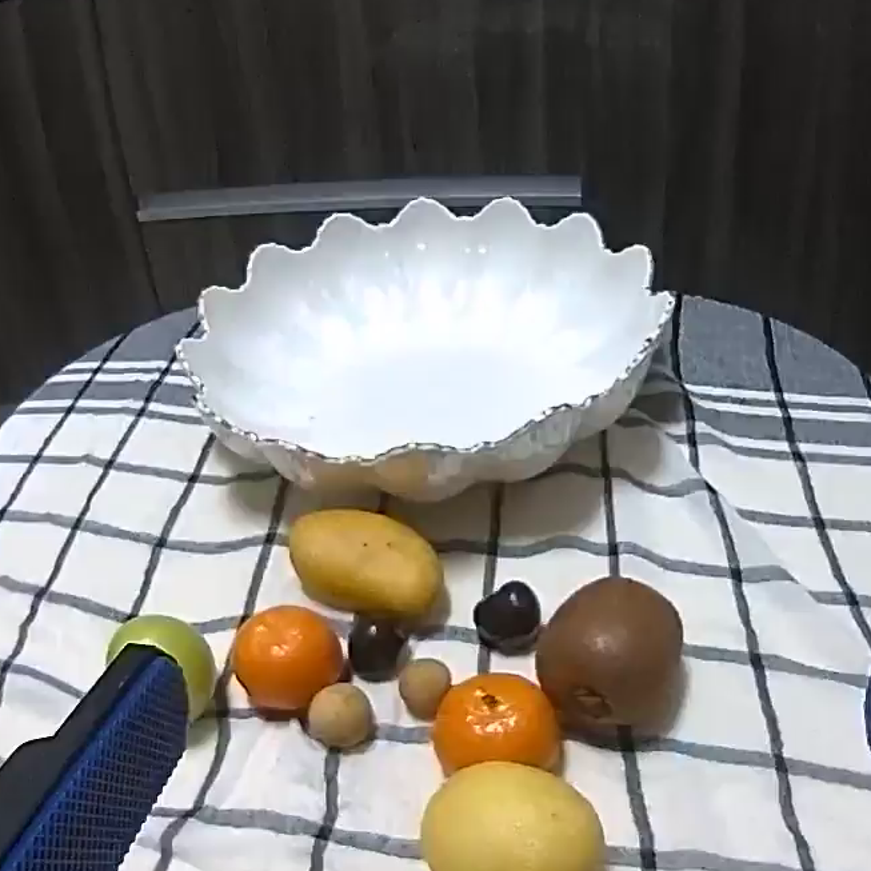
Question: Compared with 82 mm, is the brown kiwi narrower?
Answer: yes

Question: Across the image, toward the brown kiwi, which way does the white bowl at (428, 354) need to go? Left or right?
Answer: right

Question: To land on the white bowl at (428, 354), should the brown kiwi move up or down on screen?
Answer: up

